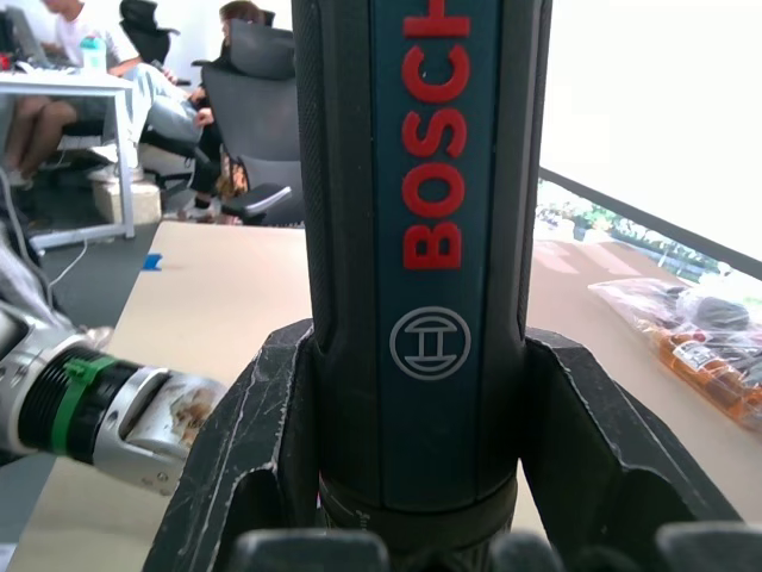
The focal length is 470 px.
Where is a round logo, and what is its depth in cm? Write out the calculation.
Position in the image: (430, 340)
Edges: (389, 343), (470, 343)
Apparent span = 470 - 389 = 81 px
True span ≈ 1.2 cm
Depth = focal length * true span / apparent span = 470 * 1.2 / 81 = 7.0 cm
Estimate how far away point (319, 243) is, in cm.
6.7
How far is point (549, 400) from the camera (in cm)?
7.2
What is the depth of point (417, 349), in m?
0.07
